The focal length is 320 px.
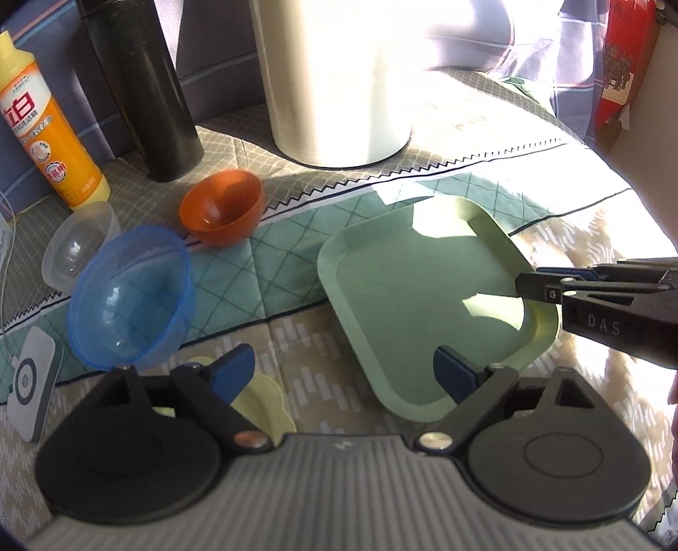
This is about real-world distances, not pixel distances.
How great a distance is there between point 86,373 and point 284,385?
0.165 metres

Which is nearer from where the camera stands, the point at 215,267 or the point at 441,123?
the point at 215,267

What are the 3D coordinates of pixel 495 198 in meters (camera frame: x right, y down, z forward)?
(0.136, -0.065, 0.251)

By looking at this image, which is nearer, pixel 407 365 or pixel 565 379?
pixel 565 379

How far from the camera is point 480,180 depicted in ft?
0.866

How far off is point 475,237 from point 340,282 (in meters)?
0.108

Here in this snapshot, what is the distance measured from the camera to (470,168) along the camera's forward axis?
272 mm

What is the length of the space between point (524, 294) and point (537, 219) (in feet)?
0.306

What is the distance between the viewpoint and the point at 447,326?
0.622ft

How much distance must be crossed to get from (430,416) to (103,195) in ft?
1.228

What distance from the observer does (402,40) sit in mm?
198

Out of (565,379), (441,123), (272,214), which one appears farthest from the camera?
(441,123)

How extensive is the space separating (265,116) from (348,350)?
0.289 m

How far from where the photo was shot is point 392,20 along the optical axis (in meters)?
0.179

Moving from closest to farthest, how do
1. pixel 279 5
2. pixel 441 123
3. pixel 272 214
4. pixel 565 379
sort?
1. pixel 565 379
2. pixel 279 5
3. pixel 272 214
4. pixel 441 123

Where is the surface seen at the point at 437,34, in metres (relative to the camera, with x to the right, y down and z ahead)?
(0.127, -0.317, 0.320)

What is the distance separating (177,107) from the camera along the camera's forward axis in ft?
0.797

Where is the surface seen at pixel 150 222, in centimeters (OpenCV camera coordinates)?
(-18.0, -4.6, 25.3)

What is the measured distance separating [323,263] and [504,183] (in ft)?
0.629

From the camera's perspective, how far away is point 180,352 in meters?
0.188

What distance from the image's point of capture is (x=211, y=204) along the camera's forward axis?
0.231 metres

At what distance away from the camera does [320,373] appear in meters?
0.182
